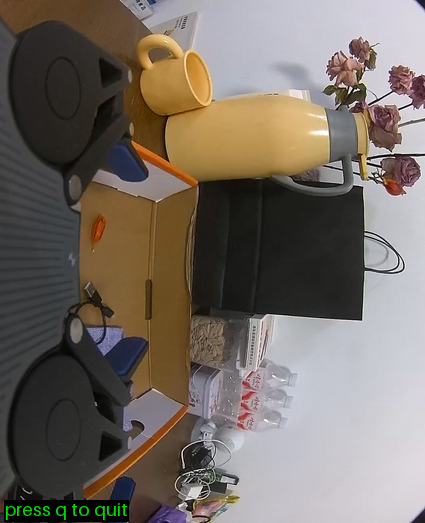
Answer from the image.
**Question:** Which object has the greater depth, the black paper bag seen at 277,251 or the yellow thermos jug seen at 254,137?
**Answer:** The black paper bag.

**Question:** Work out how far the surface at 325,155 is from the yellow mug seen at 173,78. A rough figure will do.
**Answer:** 241 mm.

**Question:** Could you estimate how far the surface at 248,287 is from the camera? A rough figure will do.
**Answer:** 438 mm.

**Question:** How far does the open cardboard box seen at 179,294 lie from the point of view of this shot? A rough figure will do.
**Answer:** 323 mm.

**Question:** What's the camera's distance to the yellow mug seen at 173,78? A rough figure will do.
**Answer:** 258 mm.

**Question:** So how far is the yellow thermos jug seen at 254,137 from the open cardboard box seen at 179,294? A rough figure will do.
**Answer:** 240 mm.

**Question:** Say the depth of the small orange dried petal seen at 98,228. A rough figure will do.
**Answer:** 237 mm.

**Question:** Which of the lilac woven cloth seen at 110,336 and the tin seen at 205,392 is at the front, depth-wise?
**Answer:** The lilac woven cloth.

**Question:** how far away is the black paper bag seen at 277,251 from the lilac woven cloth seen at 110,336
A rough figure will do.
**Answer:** 311 mm.

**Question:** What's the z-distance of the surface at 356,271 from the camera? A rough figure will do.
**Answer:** 372 mm.

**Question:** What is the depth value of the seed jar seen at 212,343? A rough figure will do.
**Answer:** 443 mm.

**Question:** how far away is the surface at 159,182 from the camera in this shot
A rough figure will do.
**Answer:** 275 mm.

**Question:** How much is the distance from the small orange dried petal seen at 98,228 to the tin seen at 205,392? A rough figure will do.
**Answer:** 376 mm.

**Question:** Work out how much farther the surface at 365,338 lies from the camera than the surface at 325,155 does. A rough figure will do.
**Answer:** 139 mm.

